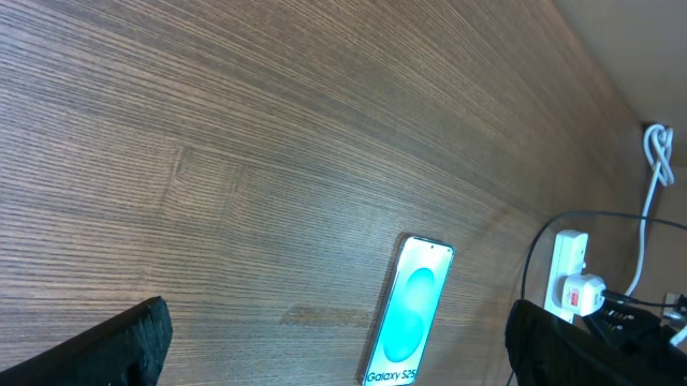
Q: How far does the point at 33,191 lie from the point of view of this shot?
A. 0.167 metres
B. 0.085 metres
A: A
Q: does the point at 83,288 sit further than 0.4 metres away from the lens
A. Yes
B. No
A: B
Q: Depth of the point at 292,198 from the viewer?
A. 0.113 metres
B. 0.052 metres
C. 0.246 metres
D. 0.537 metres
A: C
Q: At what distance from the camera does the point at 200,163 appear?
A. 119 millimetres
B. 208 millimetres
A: B
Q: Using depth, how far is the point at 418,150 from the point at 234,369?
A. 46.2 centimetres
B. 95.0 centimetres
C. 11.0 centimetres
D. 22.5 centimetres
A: D
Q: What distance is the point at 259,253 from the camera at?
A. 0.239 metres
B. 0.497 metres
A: A
